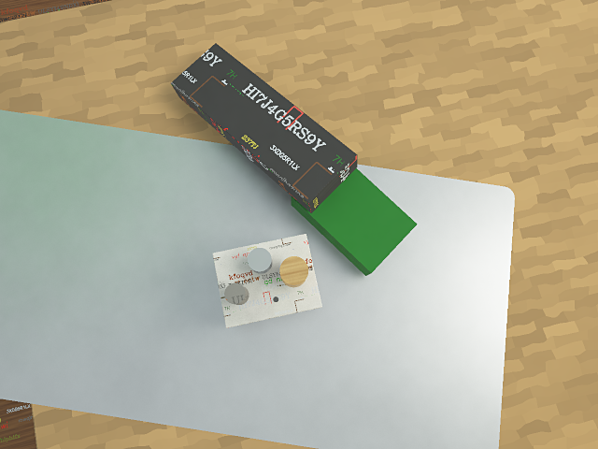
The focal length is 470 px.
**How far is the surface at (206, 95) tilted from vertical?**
Roughly 79 degrees

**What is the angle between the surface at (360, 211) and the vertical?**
Roughly 90 degrees

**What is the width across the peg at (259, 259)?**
Roughly 20 millimetres

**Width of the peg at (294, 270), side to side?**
Roughly 24 millimetres

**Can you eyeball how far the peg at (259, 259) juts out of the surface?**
Roughly 21 millimetres

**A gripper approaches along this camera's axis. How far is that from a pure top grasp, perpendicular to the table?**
Roughly 11 degrees

